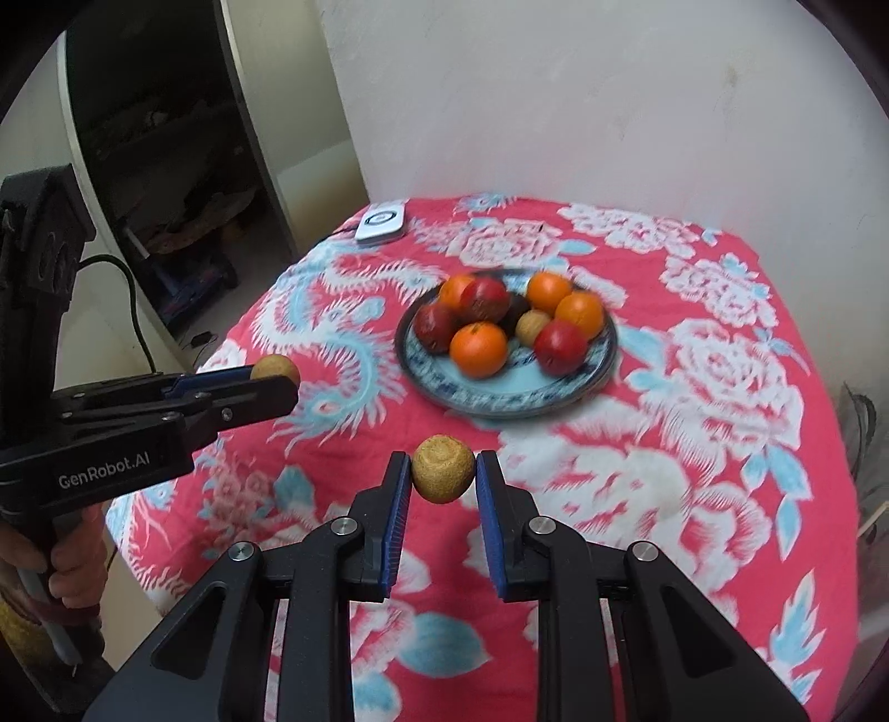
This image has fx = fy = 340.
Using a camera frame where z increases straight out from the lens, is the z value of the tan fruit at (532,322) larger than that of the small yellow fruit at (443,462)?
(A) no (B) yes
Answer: B
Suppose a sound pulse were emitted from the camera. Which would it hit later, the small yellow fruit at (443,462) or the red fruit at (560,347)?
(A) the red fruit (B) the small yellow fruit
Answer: A
